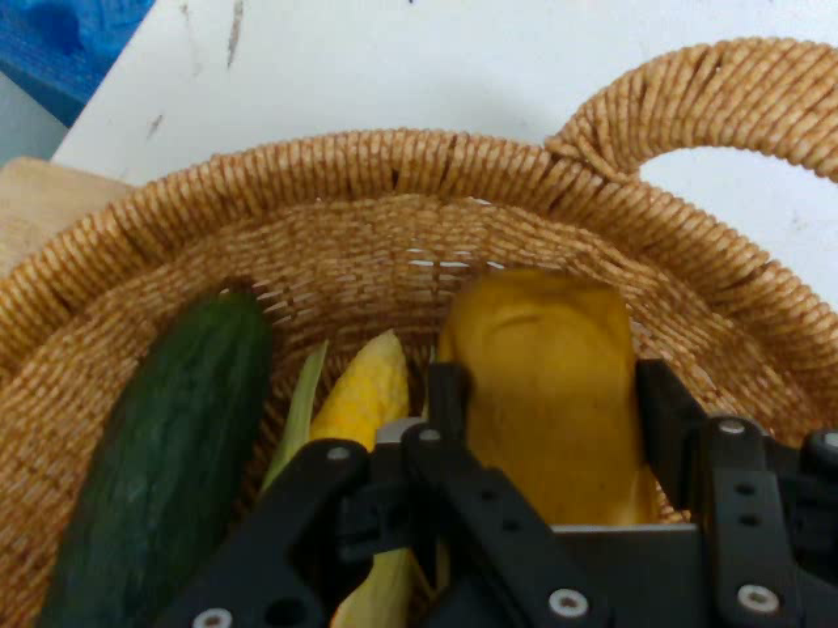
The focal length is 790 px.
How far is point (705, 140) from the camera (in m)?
0.166
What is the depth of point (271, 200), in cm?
20.9
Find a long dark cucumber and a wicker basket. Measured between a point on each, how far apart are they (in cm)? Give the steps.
Long dark cucumber: at (173, 450), depth ≈ 21.2 cm
Wicker basket: at (359, 229), depth ≈ 22.3 cm
Offset across the image ≈ 7.8 cm
Depth offset = 22.3 - 21.2 = 1.1 cm
Distance = sqrt(offset across the image^2 + depth offset^2) = sqrt(7.8^2 + 1.1^2) = 7.9 cm
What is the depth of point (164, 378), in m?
0.219
